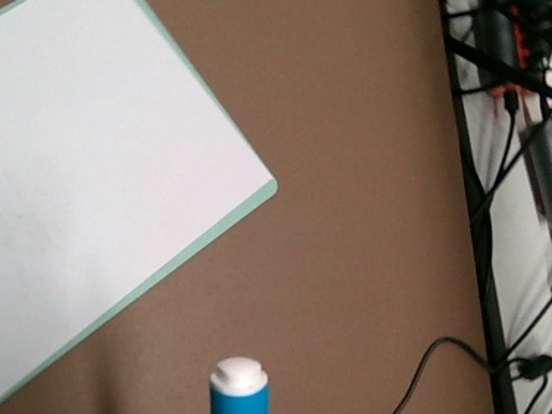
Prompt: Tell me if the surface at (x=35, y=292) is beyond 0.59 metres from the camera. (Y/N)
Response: N.

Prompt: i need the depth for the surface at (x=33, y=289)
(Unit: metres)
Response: 0.39 metres.

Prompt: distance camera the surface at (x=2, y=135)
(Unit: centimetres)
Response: It's about 40 centimetres away.

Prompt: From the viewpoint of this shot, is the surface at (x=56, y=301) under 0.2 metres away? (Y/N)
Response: N.

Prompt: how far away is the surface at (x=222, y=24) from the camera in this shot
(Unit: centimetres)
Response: Close to 47 centimetres.

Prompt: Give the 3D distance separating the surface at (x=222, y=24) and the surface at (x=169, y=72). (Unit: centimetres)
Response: About 6 centimetres.

